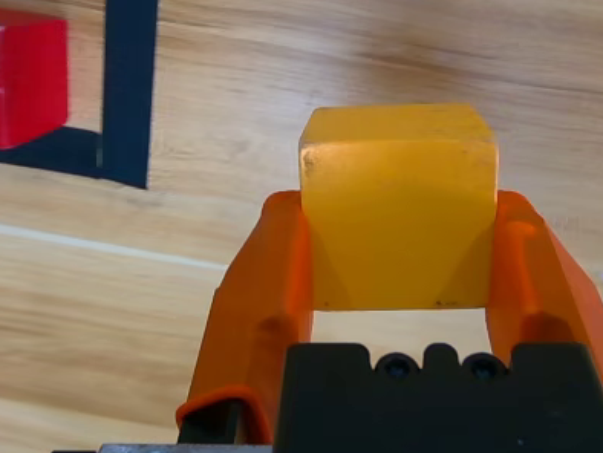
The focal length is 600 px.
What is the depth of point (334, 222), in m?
0.128
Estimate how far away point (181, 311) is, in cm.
25.9
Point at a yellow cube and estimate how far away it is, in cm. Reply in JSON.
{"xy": [397, 178], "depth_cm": 12.4}
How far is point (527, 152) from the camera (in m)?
0.228
